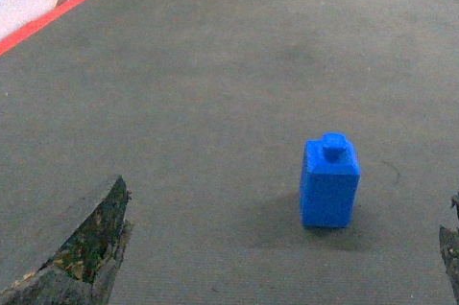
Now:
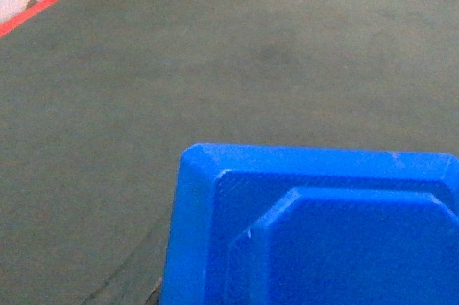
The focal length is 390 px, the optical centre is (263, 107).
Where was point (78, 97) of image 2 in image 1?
[108, 92]
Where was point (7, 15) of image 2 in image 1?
[38, 13]
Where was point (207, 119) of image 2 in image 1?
[234, 116]
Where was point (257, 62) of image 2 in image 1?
[281, 62]
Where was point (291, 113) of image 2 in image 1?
[315, 112]
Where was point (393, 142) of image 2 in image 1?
[417, 143]
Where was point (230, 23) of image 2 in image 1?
[254, 23]
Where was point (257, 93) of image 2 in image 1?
[282, 92]
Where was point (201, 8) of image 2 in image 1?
[224, 8]
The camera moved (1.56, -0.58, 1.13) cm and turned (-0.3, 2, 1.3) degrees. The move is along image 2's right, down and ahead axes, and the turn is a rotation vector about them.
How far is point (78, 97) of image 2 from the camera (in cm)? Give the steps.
Same point in image 1: (108, 92)
Lens distortion: small
With the camera's turn undone = (108, 92) rotated by (0.3, -2, -1.3) degrees = (92, 93)
Parallax in x = 92 - 78 = 14 px
Pixels from centre = 92 - 263 = -171 px
Depth = (focal length * move right - pixels from centre * move ahead) / parallax = (390 * 1.56 - (-171) * 1.13) / 14 = (608.4 - (-193.23)) / 14 = 801.63 / 14 = 57.3 cm
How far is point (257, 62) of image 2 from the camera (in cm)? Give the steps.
Same point in image 1: (281, 62)
Lens distortion: small
With the camera's turn undone = (281, 62) rotated by (0.3, -2, -1.3) degrees = (266, 60)
Parallax in x = 266 - 257 = 9 px, too small to triangulate
Depth ~ 69.2 cm
